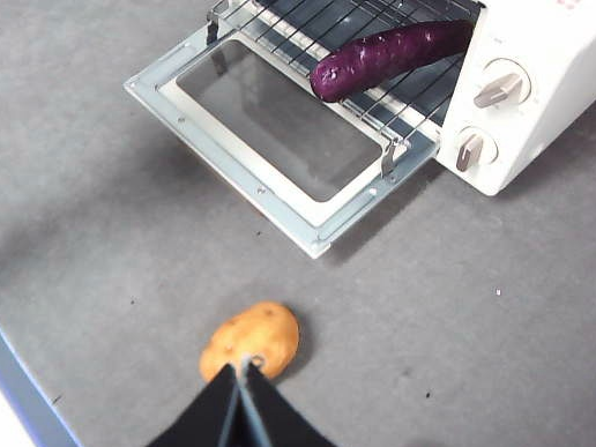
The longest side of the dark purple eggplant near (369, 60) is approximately 15 cm.
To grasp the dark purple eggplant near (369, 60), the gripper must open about 4 cm.
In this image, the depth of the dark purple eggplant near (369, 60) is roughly 42 cm.
